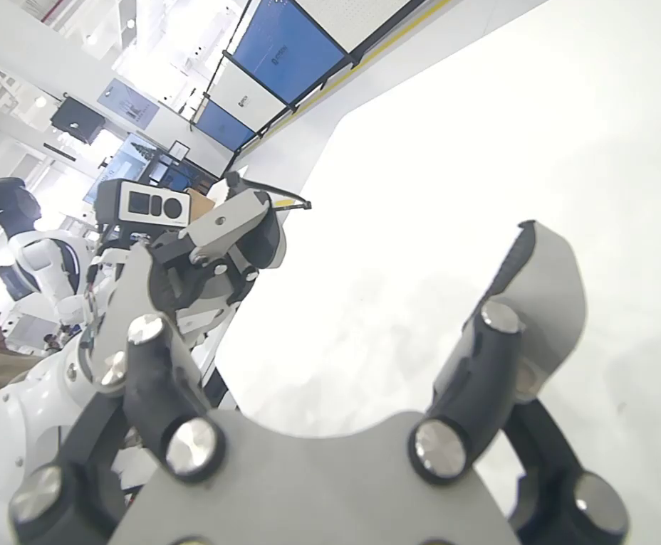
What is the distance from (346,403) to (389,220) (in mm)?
206

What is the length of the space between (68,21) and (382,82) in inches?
216.30

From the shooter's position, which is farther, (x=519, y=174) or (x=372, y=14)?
(x=372, y=14)

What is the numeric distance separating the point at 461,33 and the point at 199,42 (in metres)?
4.831

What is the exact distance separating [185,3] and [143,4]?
63.1 centimetres

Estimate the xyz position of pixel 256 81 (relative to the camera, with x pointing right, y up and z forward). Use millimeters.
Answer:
(-843, 2267, 3484)

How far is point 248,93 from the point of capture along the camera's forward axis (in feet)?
12.203

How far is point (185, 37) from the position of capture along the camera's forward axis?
4619 mm

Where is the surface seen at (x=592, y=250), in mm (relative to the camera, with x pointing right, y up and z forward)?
(171, 16, 208)

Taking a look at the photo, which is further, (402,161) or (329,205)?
(329,205)

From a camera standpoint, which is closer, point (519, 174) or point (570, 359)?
point (570, 359)

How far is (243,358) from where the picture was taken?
533 mm

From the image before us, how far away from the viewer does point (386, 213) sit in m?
0.400

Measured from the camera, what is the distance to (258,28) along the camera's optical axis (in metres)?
2.787

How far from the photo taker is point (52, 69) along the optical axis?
4056mm

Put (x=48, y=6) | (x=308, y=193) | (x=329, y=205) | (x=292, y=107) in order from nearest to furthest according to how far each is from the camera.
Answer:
(x=329, y=205)
(x=308, y=193)
(x=292, y=107)
(x=48, y=6)

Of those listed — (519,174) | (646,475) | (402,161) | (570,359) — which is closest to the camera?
(646,475)

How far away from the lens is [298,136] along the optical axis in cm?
309.4

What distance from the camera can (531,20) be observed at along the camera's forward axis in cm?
33.2

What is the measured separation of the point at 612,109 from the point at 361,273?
0.265 m

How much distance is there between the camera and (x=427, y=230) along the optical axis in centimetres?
33.1

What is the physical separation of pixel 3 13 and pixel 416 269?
644.4 cm

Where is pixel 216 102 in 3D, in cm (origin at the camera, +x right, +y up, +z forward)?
(-156.6, 239.6, 415.6)
